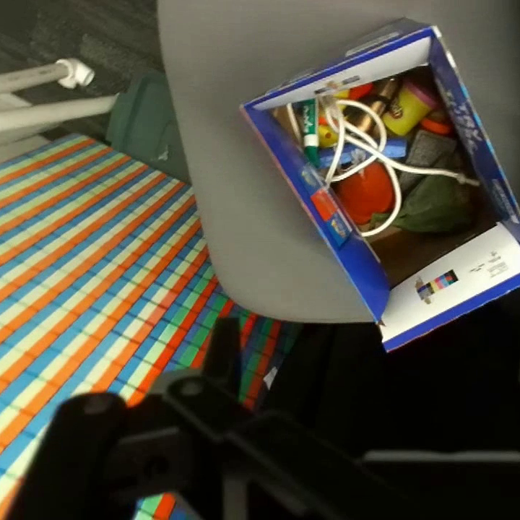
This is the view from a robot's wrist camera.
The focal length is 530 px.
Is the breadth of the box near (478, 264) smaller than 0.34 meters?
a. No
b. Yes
b

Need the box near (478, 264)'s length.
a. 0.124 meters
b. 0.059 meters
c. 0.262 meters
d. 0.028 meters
c

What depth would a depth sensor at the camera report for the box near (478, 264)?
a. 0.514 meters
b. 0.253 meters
a

